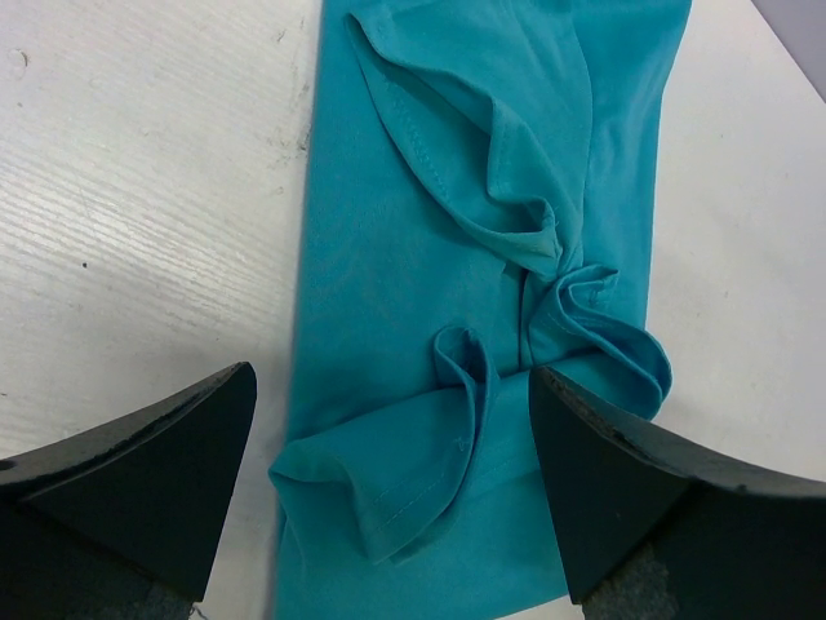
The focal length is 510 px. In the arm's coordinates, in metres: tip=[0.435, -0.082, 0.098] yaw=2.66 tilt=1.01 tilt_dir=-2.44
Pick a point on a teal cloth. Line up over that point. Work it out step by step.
Teal cloth: pixel (478, 246)
Spot straight below the gripper: (309, 358)
Gap right in the picture ≈ 0.078 m
Gap up in the picture ≈ 0.053 m
Picture right, in the arm's axes = (cos(yaw), sin(yaw)) = (cos(2.66), sin(2.66)) = (-0.886, 0.463)
Picture up, in the arm's axes = (-sin(yaw), cos(yaw)) = (-0.463, -0.886)
Move = gap right * picture right + gap up * picture up = 0.078 * (-0.886, 0.463) + 0.053 * (-0.463, -0.886) = (-0.094, -0.011) m
New position = tip + move = (0.435, -0.082) + (-0.094, -0.011) = (0.341, -0.093) m
Distance to move = sqrt((-0.094)^2 + (-0.011)^2) = 0.095 m
Lined up to begin with (within 0.02 m)? 0.095 >= 0.02, so no
